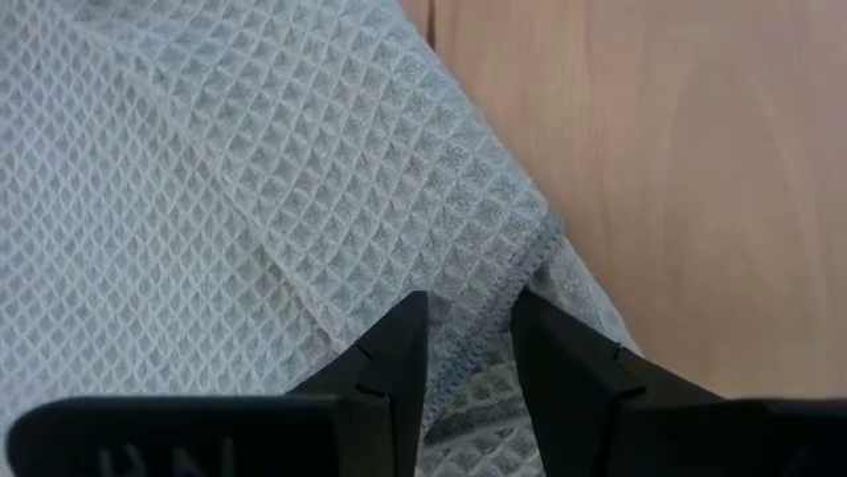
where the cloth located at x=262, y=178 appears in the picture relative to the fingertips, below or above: Above
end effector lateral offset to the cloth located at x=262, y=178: Left by 2.3 inches
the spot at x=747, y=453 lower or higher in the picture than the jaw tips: Lower
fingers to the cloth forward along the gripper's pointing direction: 1.1 inches
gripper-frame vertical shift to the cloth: Up by 1.2 inches
